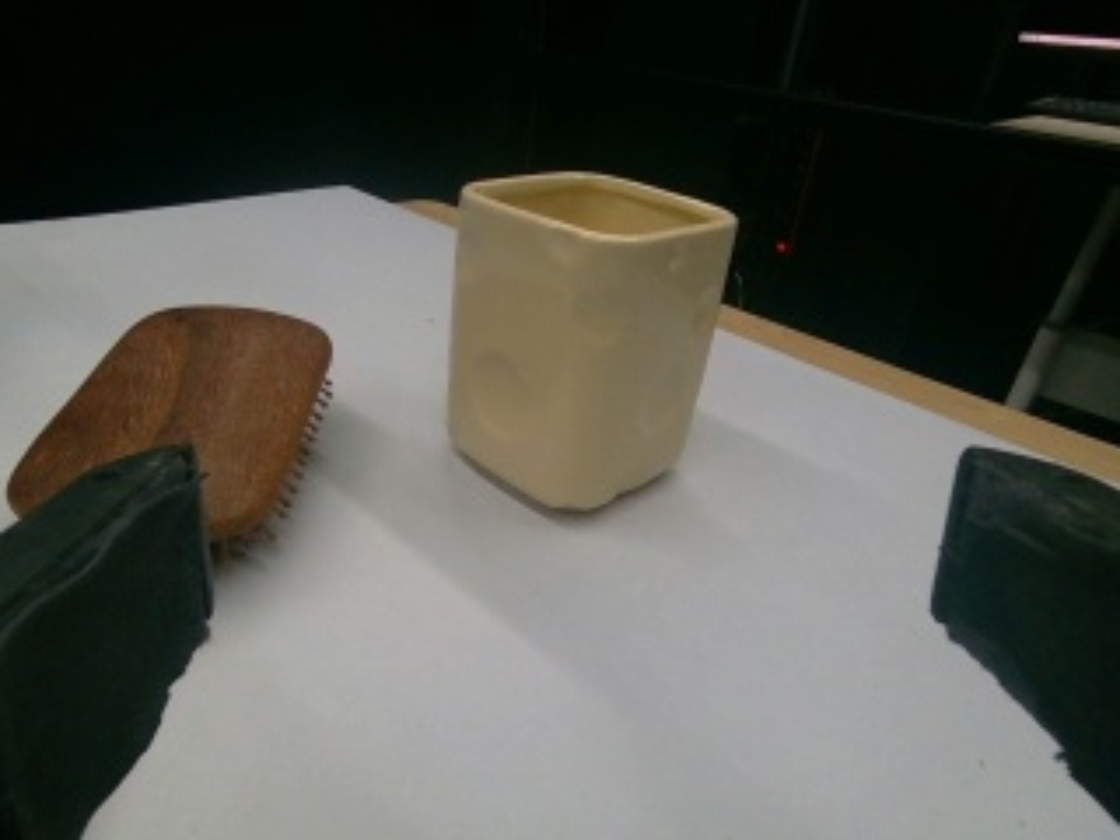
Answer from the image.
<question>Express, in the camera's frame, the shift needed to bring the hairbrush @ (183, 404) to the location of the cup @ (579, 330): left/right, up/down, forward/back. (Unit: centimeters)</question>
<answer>13.1 cm right, 2.4 cm up, 0.4 cm back</answer>
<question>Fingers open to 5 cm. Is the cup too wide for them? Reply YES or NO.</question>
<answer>YES</answer>
